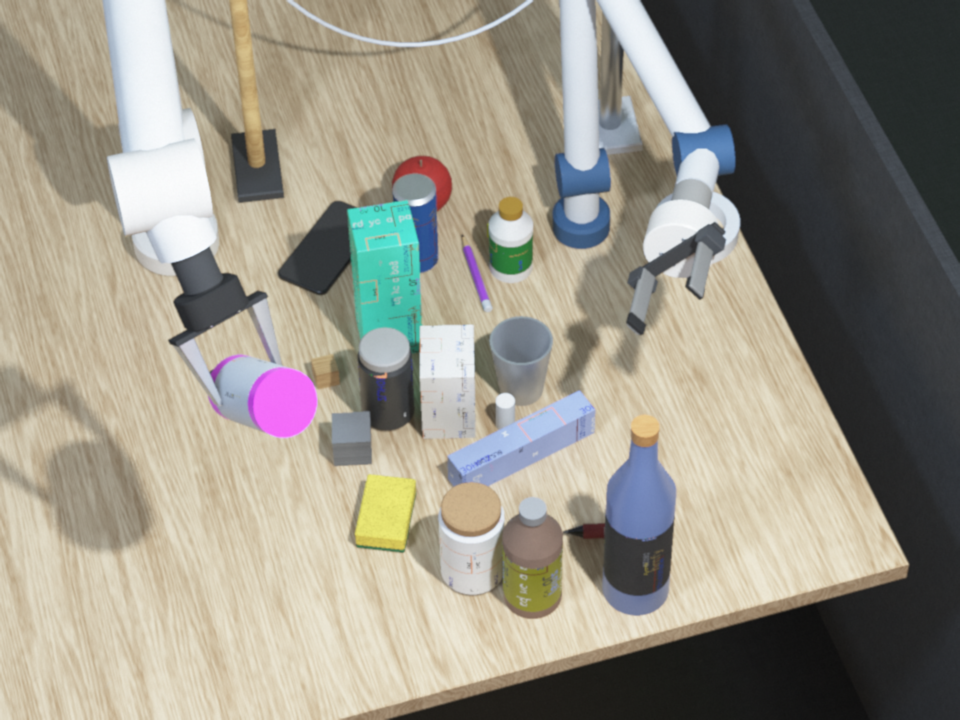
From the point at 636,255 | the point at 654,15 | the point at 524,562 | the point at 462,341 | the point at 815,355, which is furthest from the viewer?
the point at 654,15

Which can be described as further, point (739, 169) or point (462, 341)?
point (739, 169)

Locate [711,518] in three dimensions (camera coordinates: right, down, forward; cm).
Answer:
(26.9, 18.4, 300.5)

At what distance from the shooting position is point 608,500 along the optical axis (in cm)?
279.5

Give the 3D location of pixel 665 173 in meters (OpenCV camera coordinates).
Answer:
(0.240, -0.241, 3.352)

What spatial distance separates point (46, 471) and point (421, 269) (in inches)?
21.00

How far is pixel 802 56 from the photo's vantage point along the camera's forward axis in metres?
3.254

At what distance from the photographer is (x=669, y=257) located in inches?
110.94

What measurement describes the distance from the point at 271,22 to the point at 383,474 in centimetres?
79.0

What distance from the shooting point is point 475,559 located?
2882mm

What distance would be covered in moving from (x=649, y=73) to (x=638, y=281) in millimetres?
268

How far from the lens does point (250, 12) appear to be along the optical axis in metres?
3.554

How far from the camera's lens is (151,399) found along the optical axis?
123.16 inches

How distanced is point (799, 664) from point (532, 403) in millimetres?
821

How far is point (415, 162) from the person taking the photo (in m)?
3.274

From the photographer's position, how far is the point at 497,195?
3332mm

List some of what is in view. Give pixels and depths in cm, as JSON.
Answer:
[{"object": "cube", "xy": [325, 371], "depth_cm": 311.7}, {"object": "pencil", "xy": [476, 276], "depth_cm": 323.2}]

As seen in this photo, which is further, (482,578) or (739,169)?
(739,169)
